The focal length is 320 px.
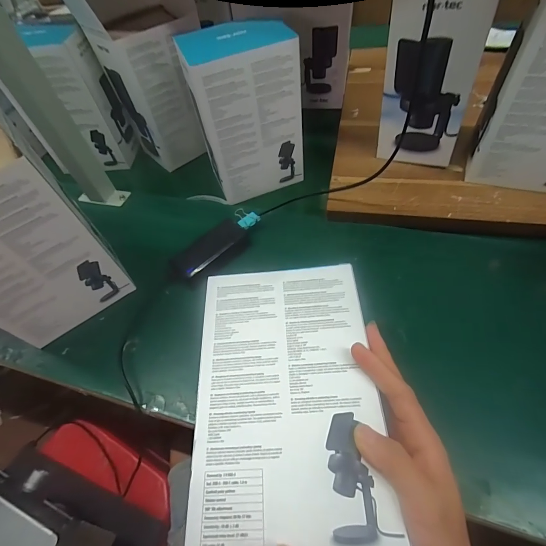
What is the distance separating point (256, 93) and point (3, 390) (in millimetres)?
1479

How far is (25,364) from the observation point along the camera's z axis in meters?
0.43

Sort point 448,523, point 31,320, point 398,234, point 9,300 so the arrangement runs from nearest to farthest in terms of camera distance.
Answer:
point 448,523 < point 9,300 < point 31,320 < point 398,234

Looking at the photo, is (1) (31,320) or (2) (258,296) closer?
(2) (258,296)

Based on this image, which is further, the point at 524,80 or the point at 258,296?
the point at 524,80

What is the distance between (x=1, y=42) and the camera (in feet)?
1.29

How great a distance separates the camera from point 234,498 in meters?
0.23

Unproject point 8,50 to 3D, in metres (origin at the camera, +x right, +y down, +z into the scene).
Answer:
(-0.336, -0.283, 0.403)

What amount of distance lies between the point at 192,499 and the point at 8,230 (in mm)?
309

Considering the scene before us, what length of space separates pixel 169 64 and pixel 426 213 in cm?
48.7

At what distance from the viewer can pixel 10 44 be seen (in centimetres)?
40.2

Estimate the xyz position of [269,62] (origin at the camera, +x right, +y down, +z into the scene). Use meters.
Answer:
(-0.005, -0.280, 0.423)

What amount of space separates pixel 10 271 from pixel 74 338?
5.32 inches

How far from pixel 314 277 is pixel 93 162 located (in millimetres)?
476

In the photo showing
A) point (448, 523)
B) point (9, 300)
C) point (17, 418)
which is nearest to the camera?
point (448, 523)

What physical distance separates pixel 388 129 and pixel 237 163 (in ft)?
0.83

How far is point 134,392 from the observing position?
0.39 metres

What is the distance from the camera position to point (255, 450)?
0.787 ft

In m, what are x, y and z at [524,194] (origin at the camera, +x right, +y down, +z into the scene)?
(0.375, -0.117, 0.474)

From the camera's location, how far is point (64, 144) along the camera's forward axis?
19.57 inches

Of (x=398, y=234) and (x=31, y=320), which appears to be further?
(x=398, y=234)

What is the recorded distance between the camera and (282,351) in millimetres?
278

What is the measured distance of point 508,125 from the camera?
415mm
